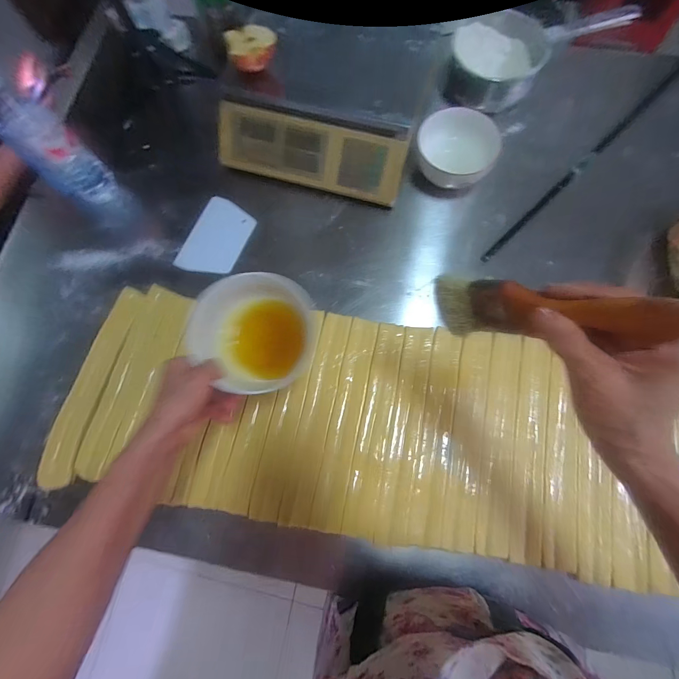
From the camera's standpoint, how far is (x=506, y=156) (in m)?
0.638

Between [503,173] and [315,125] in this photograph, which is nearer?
[315,125]

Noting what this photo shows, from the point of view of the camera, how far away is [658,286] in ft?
1.846

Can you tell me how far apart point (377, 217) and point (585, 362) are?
1.591 ft

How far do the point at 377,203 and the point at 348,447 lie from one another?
0.419m

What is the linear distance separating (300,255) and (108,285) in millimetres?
342

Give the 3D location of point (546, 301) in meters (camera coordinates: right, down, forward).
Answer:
(0.142, -0.026, 0.232)

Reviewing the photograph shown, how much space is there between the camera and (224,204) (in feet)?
2.044

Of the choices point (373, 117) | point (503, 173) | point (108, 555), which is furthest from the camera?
point (503, 173)

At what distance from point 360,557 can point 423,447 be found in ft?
0.568

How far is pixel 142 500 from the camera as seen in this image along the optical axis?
30.5 centimetres

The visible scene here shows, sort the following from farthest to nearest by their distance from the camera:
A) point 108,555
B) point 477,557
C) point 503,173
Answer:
point 503,173 → point 477,557 → point 108,555

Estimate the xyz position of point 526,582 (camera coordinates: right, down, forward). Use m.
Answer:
(0.249, 0.324, 0.451)

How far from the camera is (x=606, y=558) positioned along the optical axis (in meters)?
0.454

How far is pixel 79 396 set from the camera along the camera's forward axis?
0.535m

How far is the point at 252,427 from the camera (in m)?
0.518

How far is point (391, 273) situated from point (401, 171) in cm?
17.6

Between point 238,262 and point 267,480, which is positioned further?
point 238,262

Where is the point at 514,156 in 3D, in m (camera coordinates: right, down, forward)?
(0.331, -0.346, 0.637)

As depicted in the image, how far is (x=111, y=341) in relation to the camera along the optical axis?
1.863 feet

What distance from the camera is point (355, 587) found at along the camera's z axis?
0.450 m

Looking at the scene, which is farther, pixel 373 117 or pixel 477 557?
pixel 373 117

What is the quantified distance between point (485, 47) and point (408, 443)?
2.439ft
